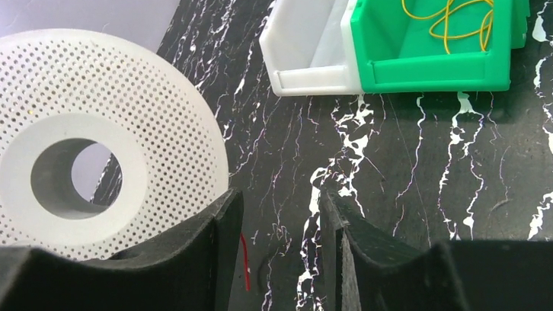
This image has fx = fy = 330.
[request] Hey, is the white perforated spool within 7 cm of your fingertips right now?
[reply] no
